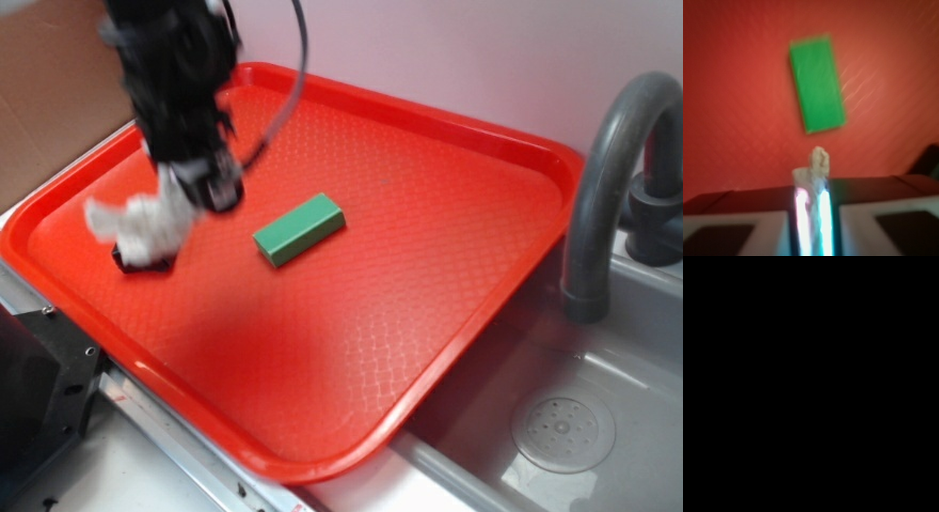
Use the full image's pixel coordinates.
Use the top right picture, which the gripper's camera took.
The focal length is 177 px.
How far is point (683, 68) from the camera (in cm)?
13.7
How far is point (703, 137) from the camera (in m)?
0.142
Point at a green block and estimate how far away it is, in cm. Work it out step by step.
Position in the image: (816, 85)
Opposite edges: (808, 39), (827, 130)
Apparent span = √((827 - 808)² + (130 - 39)²) = 93 px
Physical span ≈ 6.7 cm
Depth = focal length · physical span / apparent span = 177 · 6.7 / 93 = 12.8 cm
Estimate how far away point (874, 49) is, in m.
0.139
